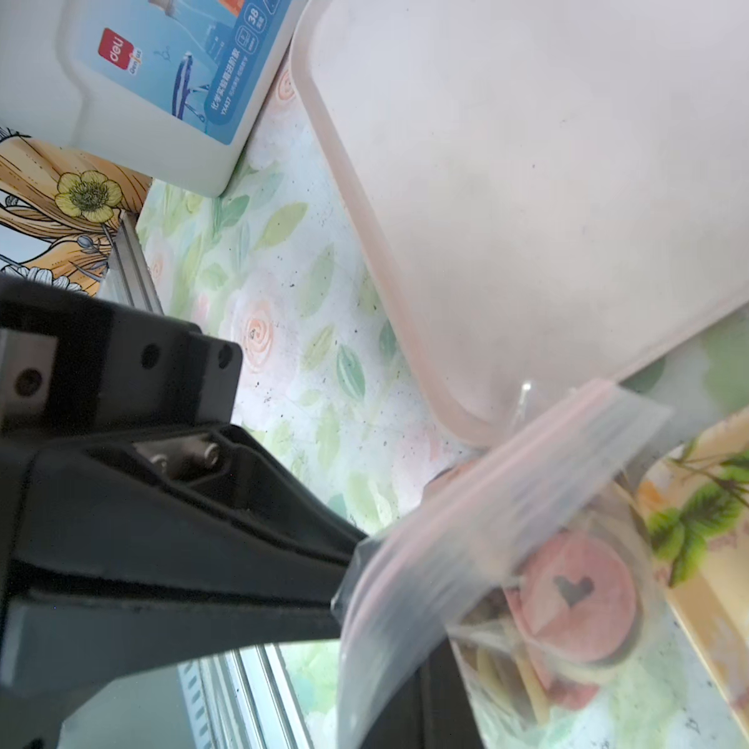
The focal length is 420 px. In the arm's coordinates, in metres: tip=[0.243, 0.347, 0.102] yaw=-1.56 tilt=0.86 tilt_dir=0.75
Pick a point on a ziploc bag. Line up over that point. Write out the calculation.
Ziploc bag: at (403, 622)
Where the gripper would land: (422, 631)
Gap right in the image ≈ 0.008 m (as if seen from straight overhead; perspective puts the point's pixel left of the landing spot)
Gap up in the image ≈ 0.008 m
Image right, in the arm's axes = (cos(yaw), sin(yaw)) = (cos(-1.56), sin(-1.56)) = (0.011, -1.000)
Image up, in the arm's axes = (-sin(yaw), cos(yaw)) = (1.000, 0.011)
Move = gap right × image right + gap up × image up = 0.008 × (0.011, -1.000) + 0.008 × (1.000, 0.011) = (0.008, -0.008) m
Goal = tip + move = (0.243, 0.347) + (0.008, -0.008) = (0.251, 0.339) m
Distance to move = √(0.008² + (-0.008)²) = 0.011 m
Lined up to begin with (within 0.02 m)? 0.011 < 0.02, so yes
